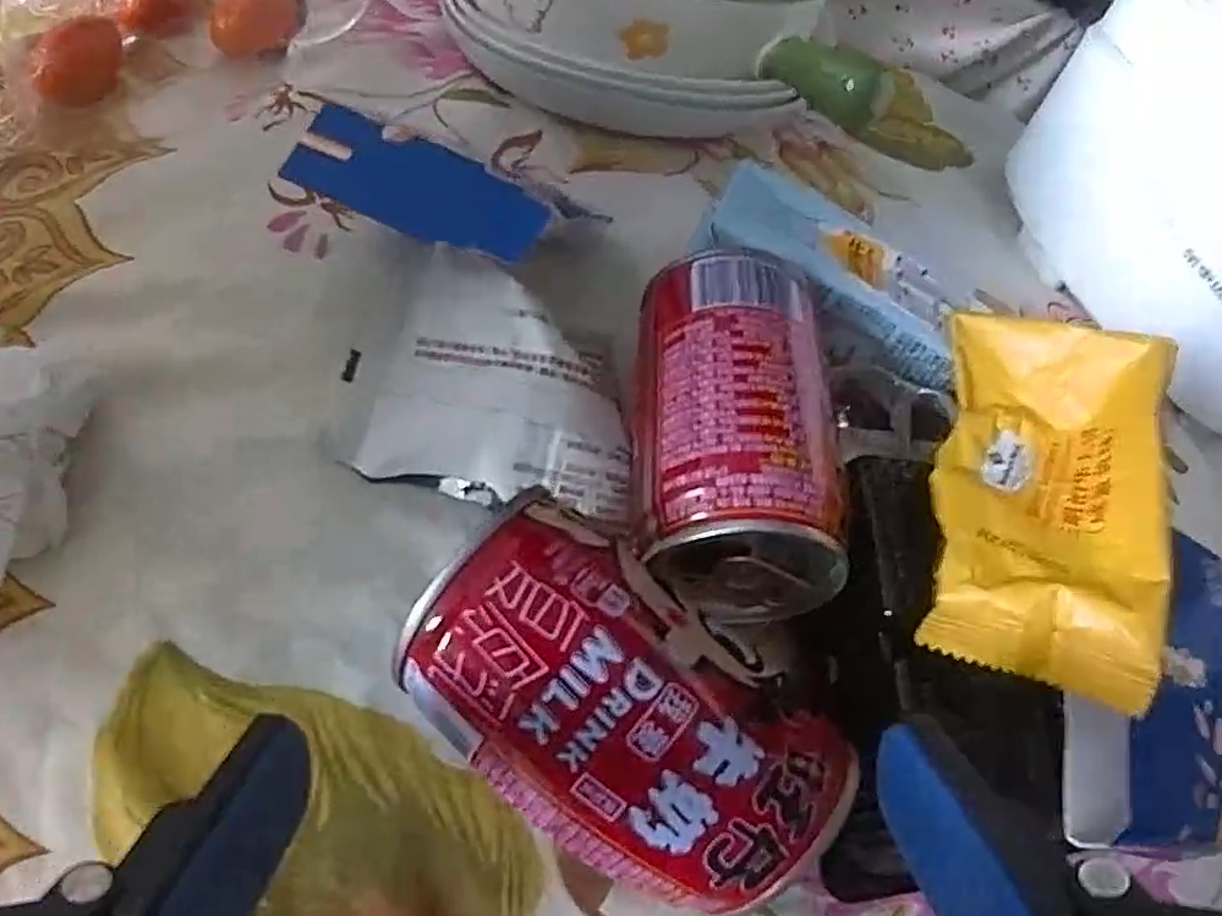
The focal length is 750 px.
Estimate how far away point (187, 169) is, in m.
0.22
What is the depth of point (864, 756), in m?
0.16
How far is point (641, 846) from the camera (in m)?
0.12
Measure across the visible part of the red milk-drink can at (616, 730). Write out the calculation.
True span ≈ 4.8 cm
Edges: (533, 825), (706, 628)
Apparent span = sqrt((706 - 533)^2 + (825 - 628)^2) = 262 px
